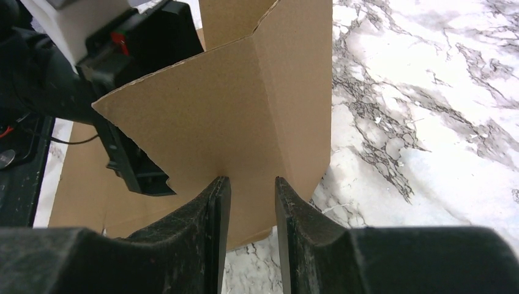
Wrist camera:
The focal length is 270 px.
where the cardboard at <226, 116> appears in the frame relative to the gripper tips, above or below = Above.
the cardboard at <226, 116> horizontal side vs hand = Left.
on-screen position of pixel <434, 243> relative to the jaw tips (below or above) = Below.
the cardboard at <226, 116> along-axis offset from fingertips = 0.007 metres.
